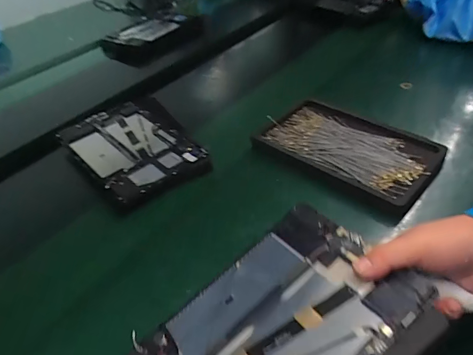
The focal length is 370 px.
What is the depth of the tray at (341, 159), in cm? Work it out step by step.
Edges: (285, 115), (427, 186)
Actual size: about 23.5 cm
Size in pixels = sqrt((427 - 285)^2 + (186 - 115)^2) = 159 px
Depth = focal length * actual size / size in pixels = 370 * 23.5 / 159 = 54.7 cm
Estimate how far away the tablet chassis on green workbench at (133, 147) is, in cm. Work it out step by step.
Edges: (57, 134), (211, 168)
Actual size: about 25.1 cm
Size in pixels = sqrt((211 - 57)^2 + (168 - 134)^2) = 158 px
Depth = focal length * actual size / size in pixels = 370 * 25.1 / 158 = 58.8 cm
